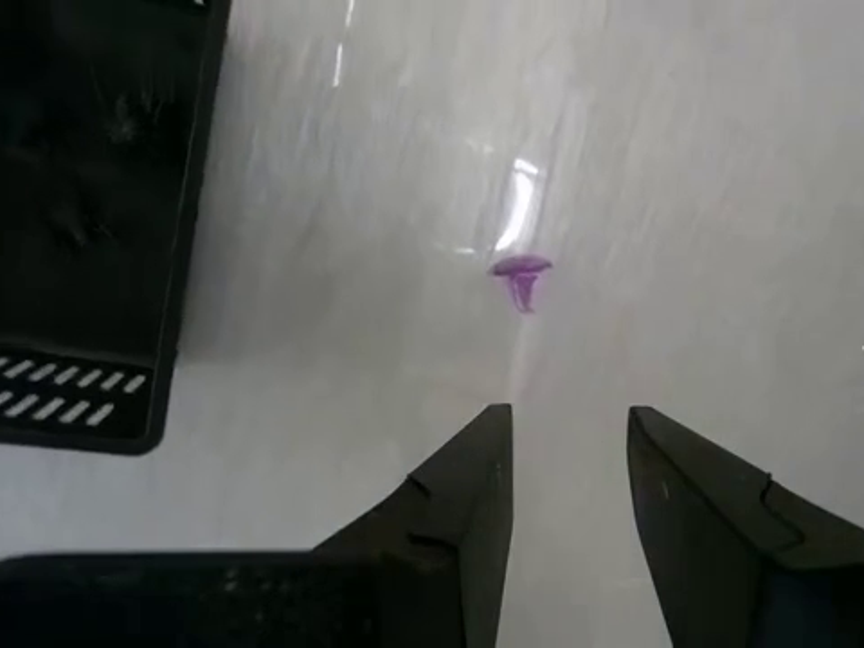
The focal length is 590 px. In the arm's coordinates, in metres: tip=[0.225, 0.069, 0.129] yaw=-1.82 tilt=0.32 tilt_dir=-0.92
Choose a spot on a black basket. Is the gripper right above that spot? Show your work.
Black basket: pixel (80, 78)
Spot straight below the gripper: (478, 345)
Error right in the image ~ -0.136 m
Error up in the image ~ 0.096 m
Image right, in the arm's axes = (cos(yaw), sin(yaw)) = (cos(-1.82), sin(-1.82)) = (-0.247, -0.969)
Image up, in the arm's axes = (-sin(yaw), cos(yaw)) = (0.969, -0.247)
Move = error right * image right + error up * image up = -0.136 * (-0.247, -0.969) + 0.096 * (0.969, -0.247) = (0.127, 0.108) m
New position = tip + move = (0.225, 0.069) + (0.127, 0.108) = (0.352, 0.177) m
Distance to move = sqrt(0.127**2 + 0.108**2) = 0.167 m
Lined up (within 0.02 m)? 0.167 >= 0.02, so no
